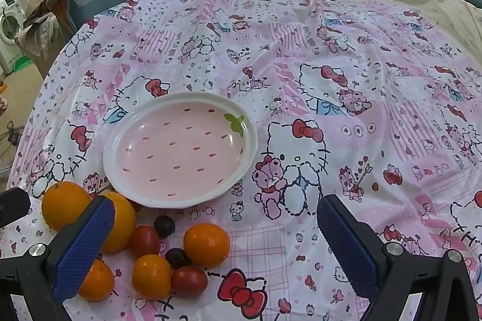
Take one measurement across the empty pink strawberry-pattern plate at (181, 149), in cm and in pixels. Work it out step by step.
Physical span ~ 19.6 cm
Opposite edges: (105, 174), (254, 126)
Span in pixels = sqrt((254 - 105)**2 + (174 - 126)**2) = 157 px
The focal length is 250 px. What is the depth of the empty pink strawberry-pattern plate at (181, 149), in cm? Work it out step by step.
Distance from the camera = focal length * physical span / span in pixels = 250 * 19.6 / 157 = 31.2 cm
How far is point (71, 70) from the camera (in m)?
0.468
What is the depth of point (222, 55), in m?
0.473
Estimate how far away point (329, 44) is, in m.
0.446
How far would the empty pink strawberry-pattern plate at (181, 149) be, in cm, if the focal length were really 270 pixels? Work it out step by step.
Distance from the camera = focal length * physical span / span in pixels = 270 * 19.6 / 157 = 33.7 cm
